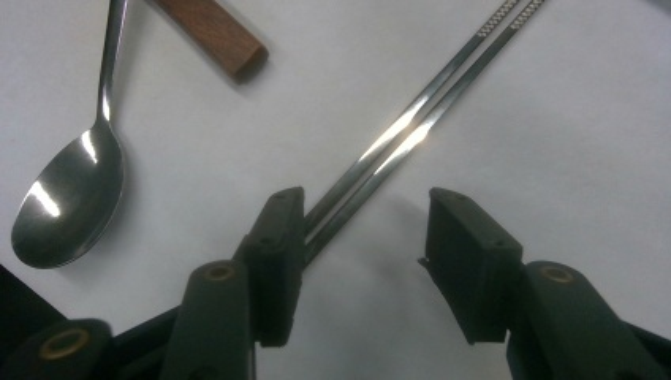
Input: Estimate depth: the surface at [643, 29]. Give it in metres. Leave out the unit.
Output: 0.120
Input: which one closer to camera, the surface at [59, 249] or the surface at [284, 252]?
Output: surface at [284, 252]
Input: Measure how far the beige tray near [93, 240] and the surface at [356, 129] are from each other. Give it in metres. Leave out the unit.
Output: Beige tray not visible
